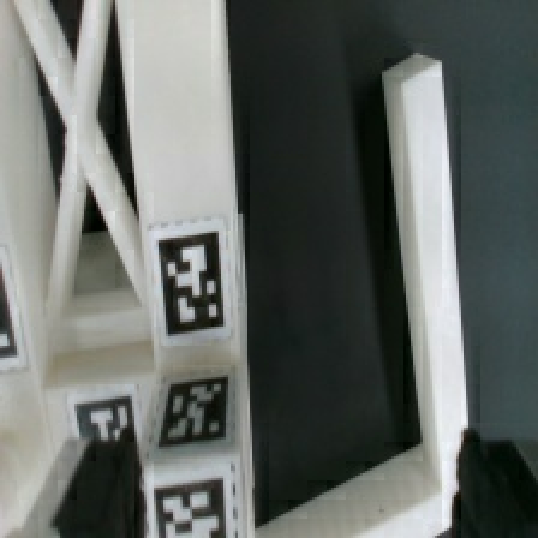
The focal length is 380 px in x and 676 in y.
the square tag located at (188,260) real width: 2.7 cm
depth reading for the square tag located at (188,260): 13.3 cm
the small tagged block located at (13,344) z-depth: 14.2 cm
